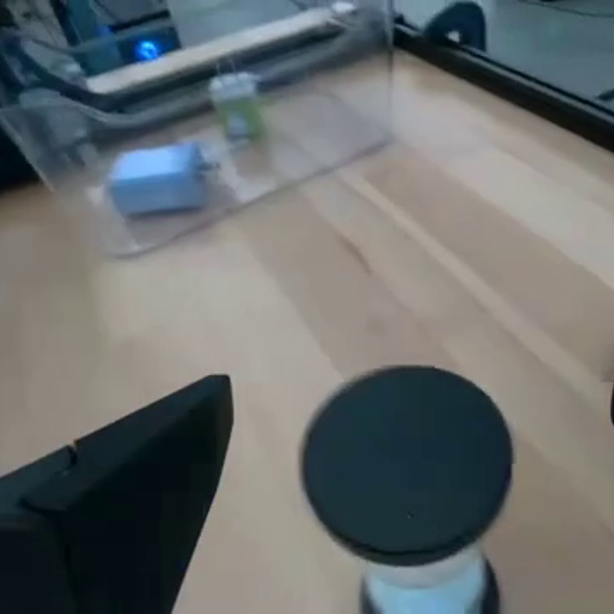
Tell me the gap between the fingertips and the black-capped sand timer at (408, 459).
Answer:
Around 18 millimetres to the black-capped sand timer at (408, 459).
